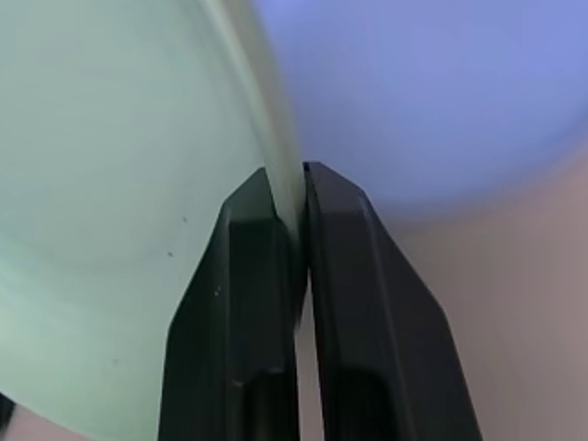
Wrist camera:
**Question:** hey which is further back, point column 137, row 345 or point column 548, row 188
**Answer:** point column 548, row 188

**Question:** Quick one: point column 108, row 174 or point column 135, row 17, which is farther out from the camera?
**Answer:** point column 108, row 174

**Question:** How far off is point column 73, row 70 from whoever took this picture in centimeters? Leave out the unit.
**Answer:** 14.9

